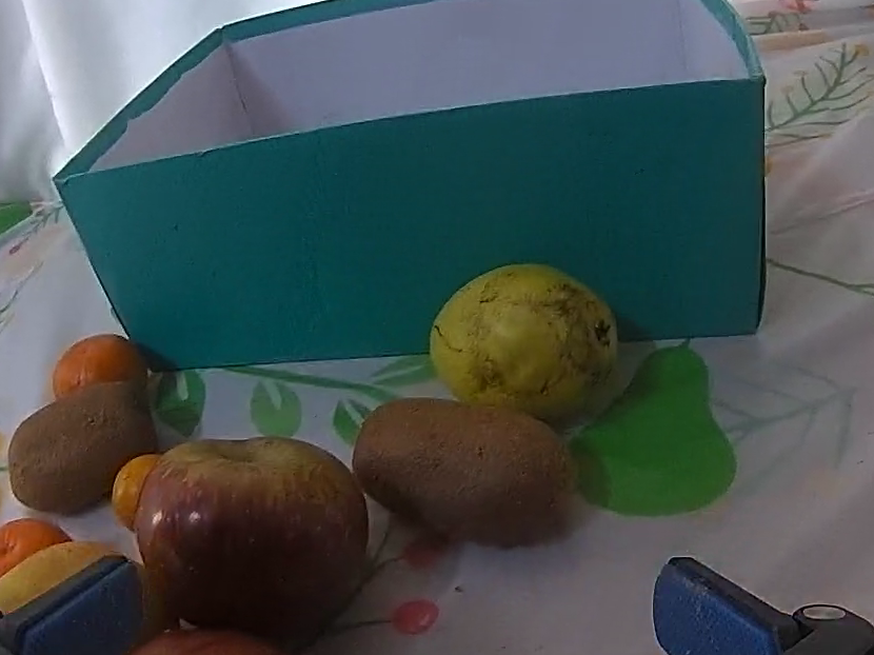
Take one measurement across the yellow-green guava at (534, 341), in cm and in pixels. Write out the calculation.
Real span ≈ 6.5 cm
Endpoints: (435, 316), (616, 362)
Span in pixels = √((616 − 435)² + (362 − 316)²) = 187 px
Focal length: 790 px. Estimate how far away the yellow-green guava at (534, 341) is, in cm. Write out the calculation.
Distance from the camera = focal length × real span / span in pixels = 790 × 6.5 / 187 = 27.5 cm
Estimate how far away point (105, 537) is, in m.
0.288
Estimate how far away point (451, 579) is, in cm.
24.4
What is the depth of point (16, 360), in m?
0.406
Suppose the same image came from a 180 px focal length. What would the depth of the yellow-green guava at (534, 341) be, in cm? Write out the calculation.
Distance from the camera = focal length × real span / span in pixels = 180 × 6.5 / 187 = 6.3 cm
